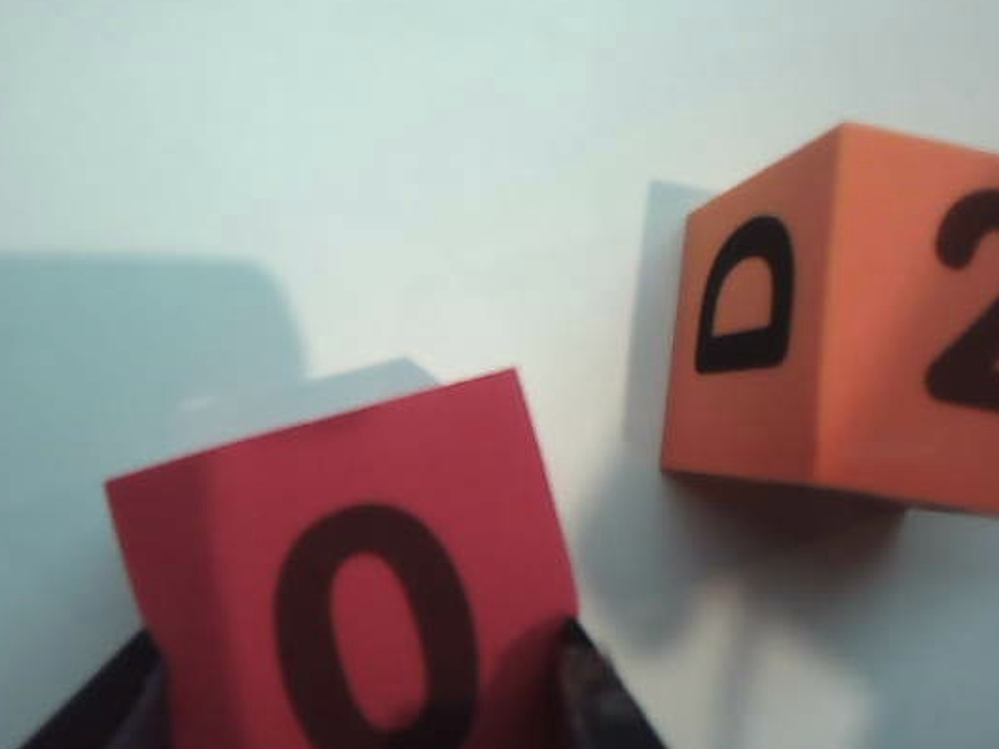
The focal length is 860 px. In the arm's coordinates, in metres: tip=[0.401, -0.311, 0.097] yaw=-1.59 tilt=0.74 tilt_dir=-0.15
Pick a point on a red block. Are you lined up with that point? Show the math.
Red block: at (351, 579)
Spot straight below the gripper: (365, 648)
Gap right in the image ≈ -0.002 m
Gap up in the image ≈ 0.007 m
Image right, in the arm's axes = (cos(yaw), sin(yaw)) = (cos(-1.59), sin(-1.59)) = (-0.019, -1.000)
Image up, in the arm's axes = (-sin(yaw), cos(yaw)) = (1.000, -0.019)
Move = gap right × image right + gap up × image up = -0.002 × (-0.019, -1.000) + 0.007 × (1.000, -0.019) = (0.007, 0.002) m
New position = tip + move = (0.401, -0.311) + (0.007, 0.002) = (0.408, -0.309) m
Length of the move = √(0.007² + 0.002²) = 0.007 m
Lined up (within 0.02 m)? 0.007 < 0.02, so yes
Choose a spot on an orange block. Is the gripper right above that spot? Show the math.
Orange block: at (857, 334)
Spot straight below the gripper: (365, 648)
Gap right in the image ≈ 0.064 m
Gap up in the image ≈ 0.040 m
Image right, in the arm's axes = (cos(yaw), sin(yaw)) = (cos(-1.59), sin(-1.59)) = (-0.019, -1.000)
Image up, in the arm's axes = (-sin(yaw), cos(yaw)) = (1.000, -0.019)
Move = gap right × image right + gap up × image up = 0.064 × (-0.019, -1.000) + 0.040 × (1.000, -0.019) = (0.039, -0.065) m
New position = tip + move = (0.401, -0.311) + (0.039, -0.065) = (0.440, -0.376) m
Length of the move = √(0.039² + (-0.065)²) = 0.076 m
Lined up (within 0.02 m)? 0.076 ≥ 0.02, so no
